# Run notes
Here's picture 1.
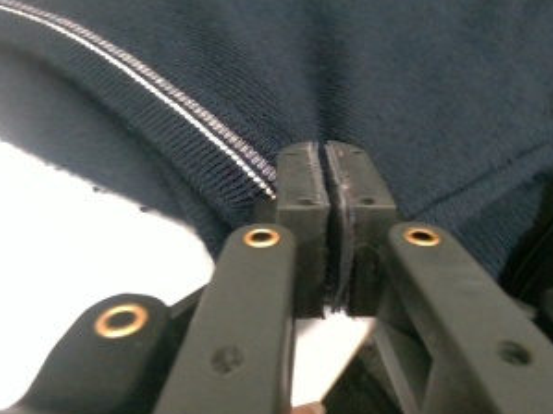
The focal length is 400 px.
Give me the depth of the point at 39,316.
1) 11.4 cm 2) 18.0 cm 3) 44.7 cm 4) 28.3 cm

1)

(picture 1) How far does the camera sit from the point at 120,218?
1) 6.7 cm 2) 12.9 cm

2)

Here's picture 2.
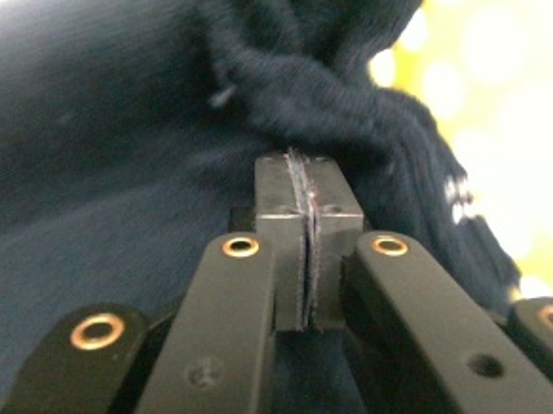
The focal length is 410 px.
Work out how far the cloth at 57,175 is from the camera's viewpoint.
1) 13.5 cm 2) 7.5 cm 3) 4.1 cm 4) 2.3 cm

1)

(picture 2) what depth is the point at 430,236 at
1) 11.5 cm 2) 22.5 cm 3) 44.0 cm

1)

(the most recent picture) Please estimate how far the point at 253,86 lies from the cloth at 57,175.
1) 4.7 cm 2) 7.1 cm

2)

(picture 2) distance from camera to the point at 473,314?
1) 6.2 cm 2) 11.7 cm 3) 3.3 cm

1)

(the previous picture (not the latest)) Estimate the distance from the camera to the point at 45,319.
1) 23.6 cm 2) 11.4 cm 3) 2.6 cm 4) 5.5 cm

2)

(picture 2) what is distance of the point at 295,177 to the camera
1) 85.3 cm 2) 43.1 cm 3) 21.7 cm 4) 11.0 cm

4)

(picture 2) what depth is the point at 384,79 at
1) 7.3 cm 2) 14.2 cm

2)

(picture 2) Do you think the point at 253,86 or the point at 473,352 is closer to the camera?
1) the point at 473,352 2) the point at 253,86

1)

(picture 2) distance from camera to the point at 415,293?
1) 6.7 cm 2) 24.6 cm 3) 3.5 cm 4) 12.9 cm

1)

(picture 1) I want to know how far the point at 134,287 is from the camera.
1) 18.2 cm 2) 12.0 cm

2)

